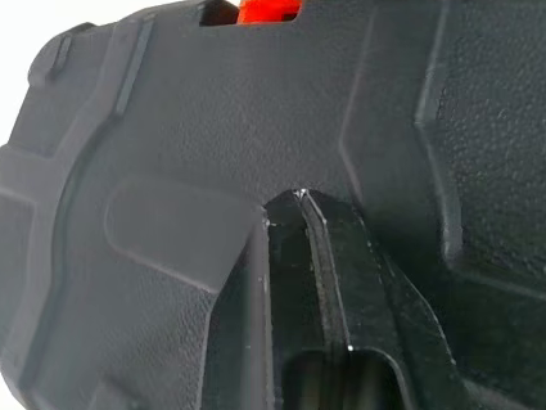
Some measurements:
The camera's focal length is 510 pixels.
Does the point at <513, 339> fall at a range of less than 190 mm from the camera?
Yep

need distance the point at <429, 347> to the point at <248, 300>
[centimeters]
2.3 cm

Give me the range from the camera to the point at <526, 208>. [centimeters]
8.4 cm

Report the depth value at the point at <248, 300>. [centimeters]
6.7 cm

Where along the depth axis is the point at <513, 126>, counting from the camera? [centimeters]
8.8 cm

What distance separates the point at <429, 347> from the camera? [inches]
2.5 in

